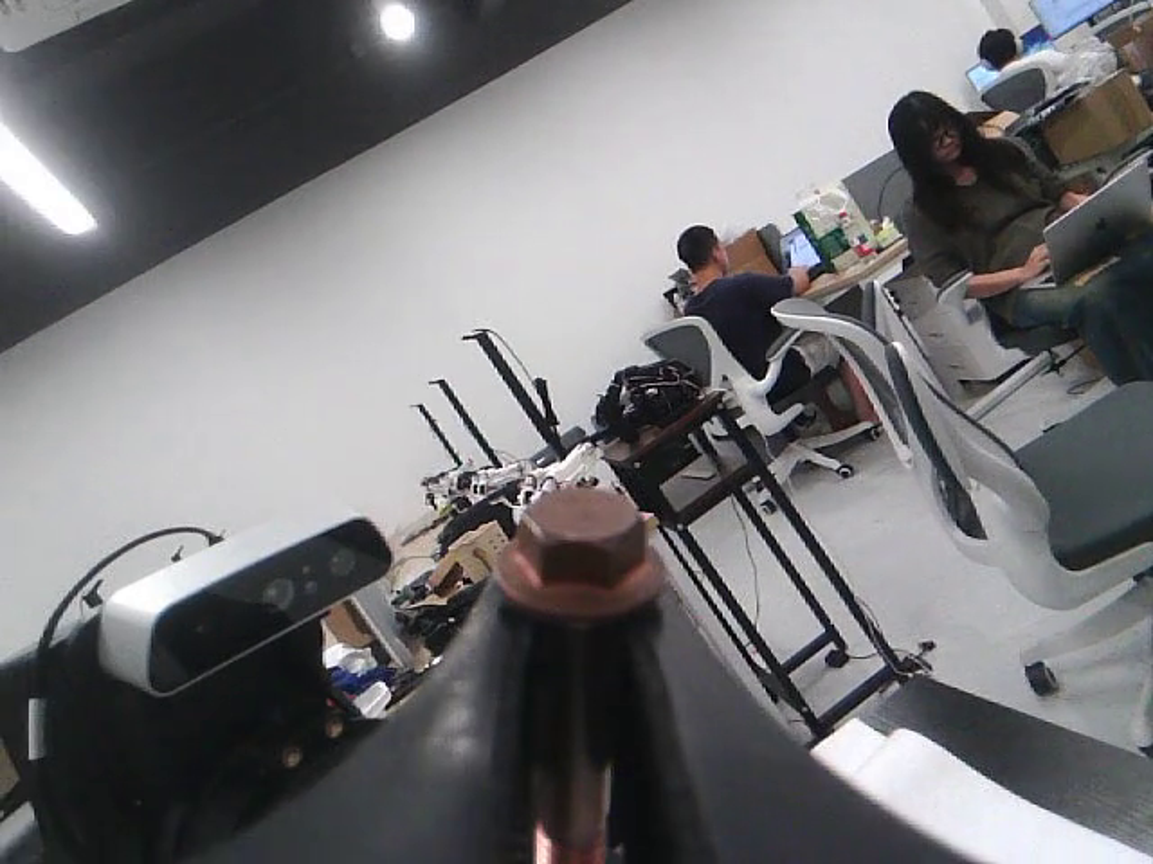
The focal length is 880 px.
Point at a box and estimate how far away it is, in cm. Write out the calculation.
Location: (1110, 112)
Edges: (1080, 96), (1112, 148)
Apparent span = sqrt((1112 - 1080)**2 + (148 - 96)**2) = 61 px
Real span ~ 21.9 cm
Depth = focal length * real span / apparent span = 880 * 21.9 / 61 = 315.9 cm
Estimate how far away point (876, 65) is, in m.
4.90
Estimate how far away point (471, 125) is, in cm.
498.8
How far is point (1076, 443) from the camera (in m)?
1.77
